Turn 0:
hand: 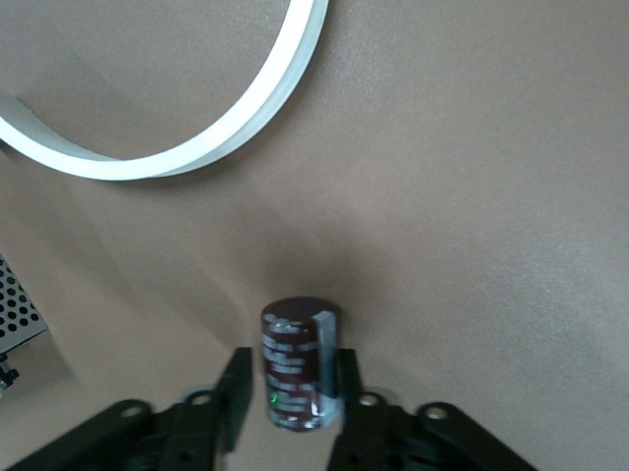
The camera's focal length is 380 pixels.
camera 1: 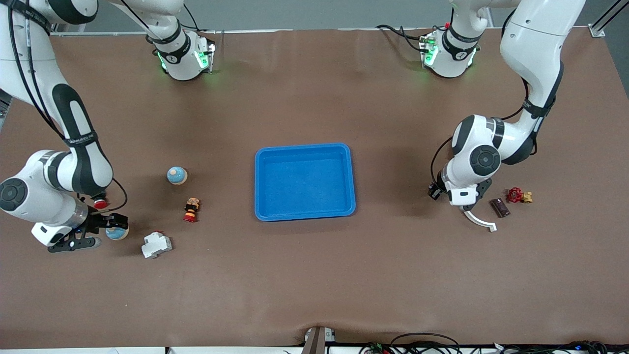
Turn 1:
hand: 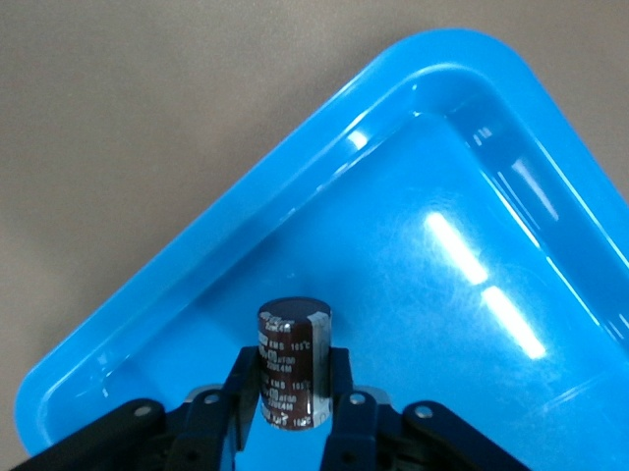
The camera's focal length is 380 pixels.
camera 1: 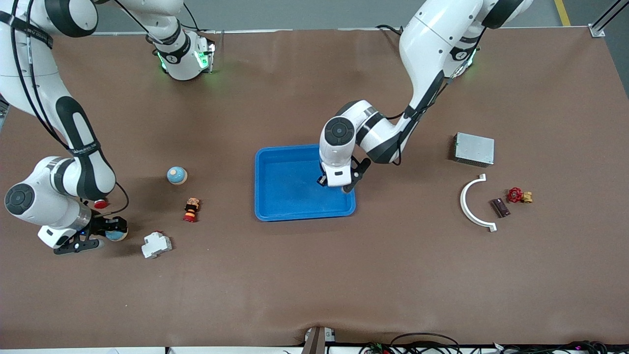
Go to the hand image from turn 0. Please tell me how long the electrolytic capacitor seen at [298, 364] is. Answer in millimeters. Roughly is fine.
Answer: 52 mm
